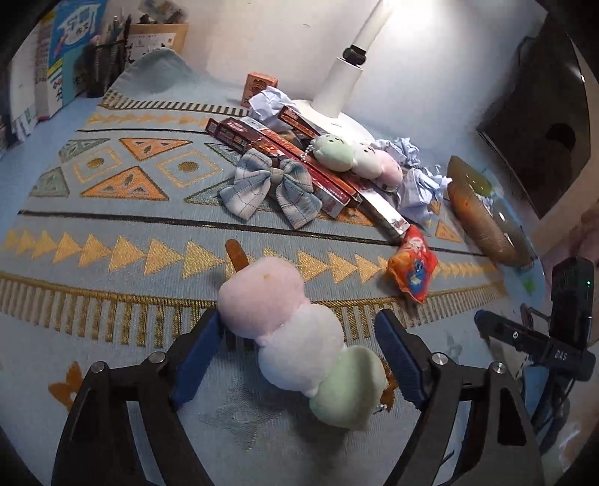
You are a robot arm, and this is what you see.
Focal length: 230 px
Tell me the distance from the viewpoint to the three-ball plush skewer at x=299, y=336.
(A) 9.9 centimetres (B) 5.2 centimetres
A
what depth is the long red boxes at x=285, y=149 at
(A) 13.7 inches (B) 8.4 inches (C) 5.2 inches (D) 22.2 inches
B
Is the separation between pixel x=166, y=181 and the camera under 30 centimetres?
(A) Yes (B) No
A
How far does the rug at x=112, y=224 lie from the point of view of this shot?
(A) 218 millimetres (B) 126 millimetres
B
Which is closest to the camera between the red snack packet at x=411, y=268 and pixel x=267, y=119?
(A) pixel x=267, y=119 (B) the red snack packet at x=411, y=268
B
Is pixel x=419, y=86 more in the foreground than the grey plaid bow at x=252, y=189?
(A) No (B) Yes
A
